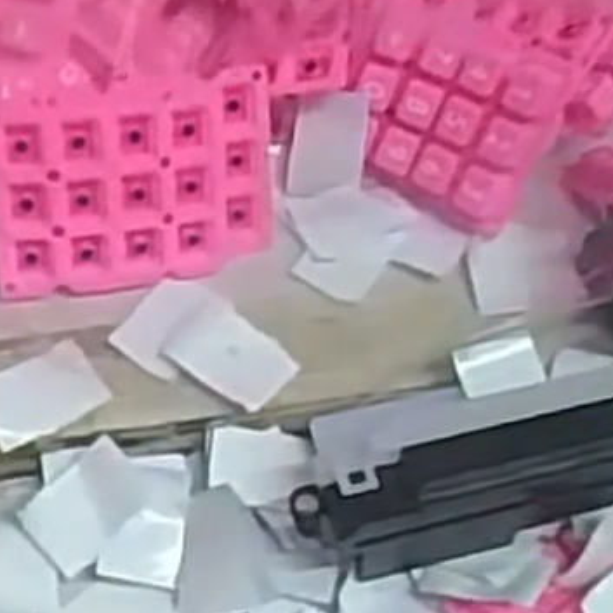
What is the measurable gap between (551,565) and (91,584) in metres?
0.111

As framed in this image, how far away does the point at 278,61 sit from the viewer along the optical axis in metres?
0.376

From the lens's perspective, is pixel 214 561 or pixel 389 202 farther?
pixel 389 202

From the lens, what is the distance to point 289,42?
0.377m

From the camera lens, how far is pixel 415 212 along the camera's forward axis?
38.5cm

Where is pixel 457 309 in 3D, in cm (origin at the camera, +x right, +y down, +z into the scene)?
(4.0, 0.1, 37.4)

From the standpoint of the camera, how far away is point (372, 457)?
326 mm

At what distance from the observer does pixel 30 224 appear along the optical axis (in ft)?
1.138

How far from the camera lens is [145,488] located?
340 millimetres

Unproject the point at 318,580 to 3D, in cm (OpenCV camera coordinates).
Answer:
(0.3, 6.5, 33.5)

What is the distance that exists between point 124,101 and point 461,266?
0.104 m

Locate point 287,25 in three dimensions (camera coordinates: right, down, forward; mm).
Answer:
(-5, -76, 373)

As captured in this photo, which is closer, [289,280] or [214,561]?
[214,561]

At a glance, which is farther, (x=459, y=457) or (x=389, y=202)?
(x=389, y=202)

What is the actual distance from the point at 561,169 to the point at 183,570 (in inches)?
6.40

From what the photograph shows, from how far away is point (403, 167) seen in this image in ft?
1.273

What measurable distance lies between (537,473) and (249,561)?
0.071 meters

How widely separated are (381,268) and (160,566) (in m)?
0.101

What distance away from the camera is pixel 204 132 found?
0.351 m

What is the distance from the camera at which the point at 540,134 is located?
374mm

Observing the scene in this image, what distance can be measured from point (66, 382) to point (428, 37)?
13.3 cm
